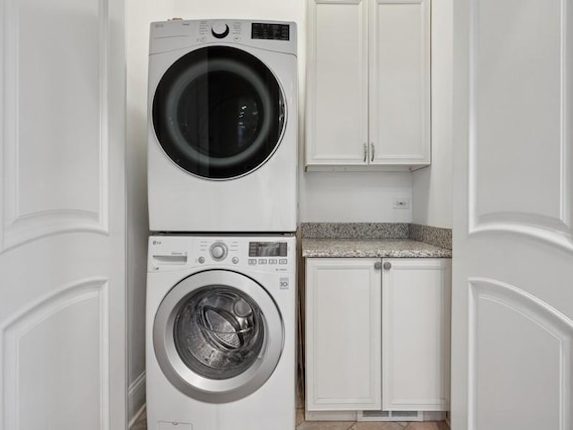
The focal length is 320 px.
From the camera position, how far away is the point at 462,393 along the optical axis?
1007 millimetres

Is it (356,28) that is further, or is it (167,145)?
(356,28)

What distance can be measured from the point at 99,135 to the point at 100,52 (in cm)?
25

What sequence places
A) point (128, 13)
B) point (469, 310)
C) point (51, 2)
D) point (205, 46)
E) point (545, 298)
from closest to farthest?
point (545, 298) → point (51, 2) → point (469, 310) → point (205, 46) → point (128, 13)

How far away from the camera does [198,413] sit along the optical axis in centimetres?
140

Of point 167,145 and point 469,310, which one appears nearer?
point 469,310

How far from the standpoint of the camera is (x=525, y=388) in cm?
75

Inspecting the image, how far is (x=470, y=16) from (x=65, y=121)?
1.19 metres

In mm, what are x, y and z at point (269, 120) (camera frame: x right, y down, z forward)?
(-73, -414, 1427)

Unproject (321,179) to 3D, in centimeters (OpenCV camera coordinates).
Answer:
(24, -24, 222)

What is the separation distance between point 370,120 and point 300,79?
64 cm

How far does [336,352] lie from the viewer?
157cm

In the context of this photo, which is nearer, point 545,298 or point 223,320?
point 545,298

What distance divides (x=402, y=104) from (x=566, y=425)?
1596 mm

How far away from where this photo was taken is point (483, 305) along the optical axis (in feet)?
3.00

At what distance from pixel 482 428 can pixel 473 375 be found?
14 cm

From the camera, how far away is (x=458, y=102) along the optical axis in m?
1.04

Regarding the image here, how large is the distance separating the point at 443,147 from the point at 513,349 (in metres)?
1.17

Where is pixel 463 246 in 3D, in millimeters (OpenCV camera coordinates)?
(570, 100, 1019)

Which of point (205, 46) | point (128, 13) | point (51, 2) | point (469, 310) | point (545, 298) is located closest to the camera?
point (545, 298)

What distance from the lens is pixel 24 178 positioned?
745 mm

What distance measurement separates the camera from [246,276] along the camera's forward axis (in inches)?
55.3

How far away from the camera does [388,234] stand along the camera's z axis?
7.09ft
